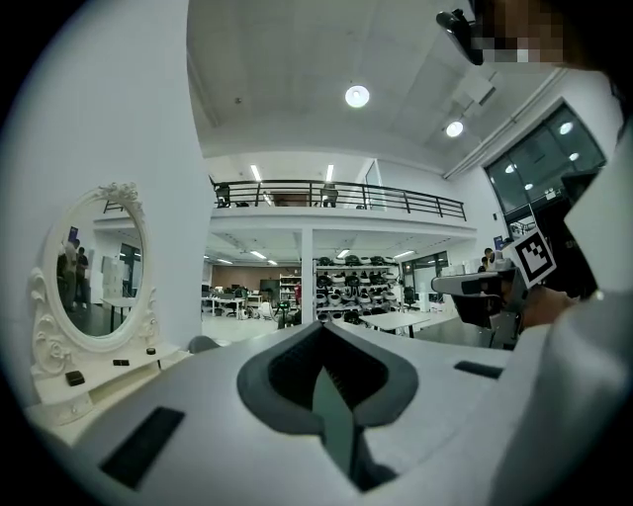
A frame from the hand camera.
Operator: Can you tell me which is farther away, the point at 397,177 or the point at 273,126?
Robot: Comparing how far the point at 397,177 and the point at 273,126 are from the camera, the farther is the point at 397,177.
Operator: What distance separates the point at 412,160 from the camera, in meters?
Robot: The point at 412,160 is at a depth of 4.0 m.
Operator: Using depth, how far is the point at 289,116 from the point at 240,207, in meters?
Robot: The estimated distance from the point at 240,207 to the point at 289,116 is 2.8 m.
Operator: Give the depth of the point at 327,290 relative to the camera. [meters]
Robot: Relative to the camera, the point at 327,290 sits at a depth of 3.0 m.
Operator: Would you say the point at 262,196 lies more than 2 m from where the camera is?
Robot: Yes.
